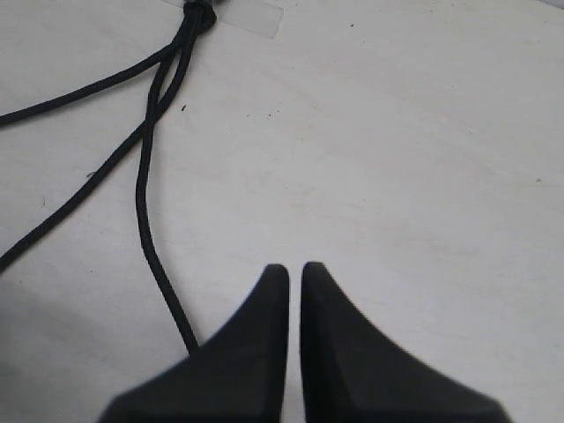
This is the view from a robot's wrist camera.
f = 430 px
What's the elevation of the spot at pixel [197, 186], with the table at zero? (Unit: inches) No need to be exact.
0
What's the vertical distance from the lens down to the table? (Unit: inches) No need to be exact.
11
